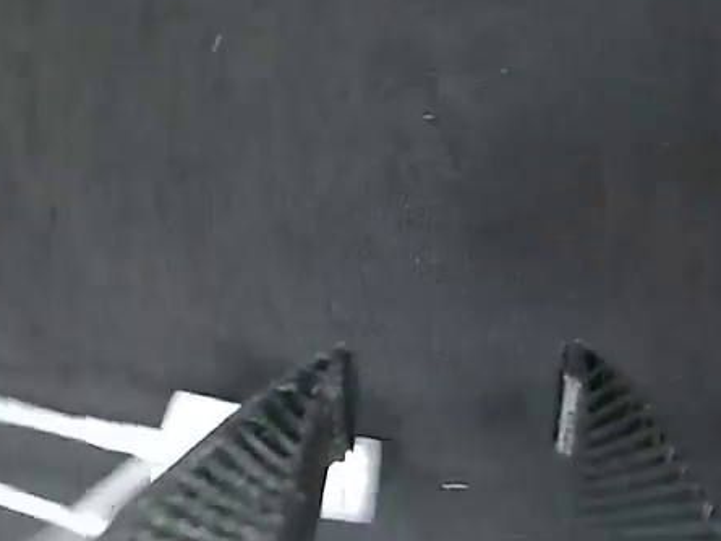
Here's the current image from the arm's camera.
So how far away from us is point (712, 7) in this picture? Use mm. 150 mm.
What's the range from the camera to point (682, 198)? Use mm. 154 mm.
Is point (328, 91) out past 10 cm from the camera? Yes.
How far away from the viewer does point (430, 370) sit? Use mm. 163 mm.
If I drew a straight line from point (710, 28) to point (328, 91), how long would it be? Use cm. 8.2 cm.
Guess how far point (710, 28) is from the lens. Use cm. 15.0 cm.
